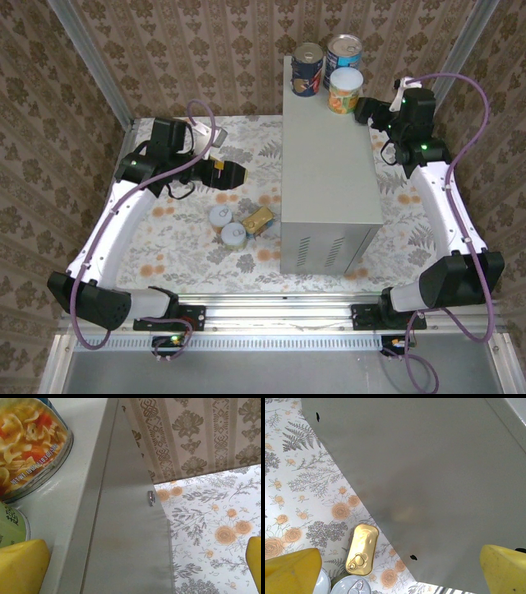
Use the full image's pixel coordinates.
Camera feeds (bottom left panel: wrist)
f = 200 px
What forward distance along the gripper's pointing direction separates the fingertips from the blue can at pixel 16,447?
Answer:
Measured along the approach axis, the fingertips are short of the blue can at pixel 16,447 by 3.9 cm.
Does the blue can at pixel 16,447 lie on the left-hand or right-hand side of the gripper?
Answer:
To grasp the blue can at pixel 16,447, the jaws have to slide left.
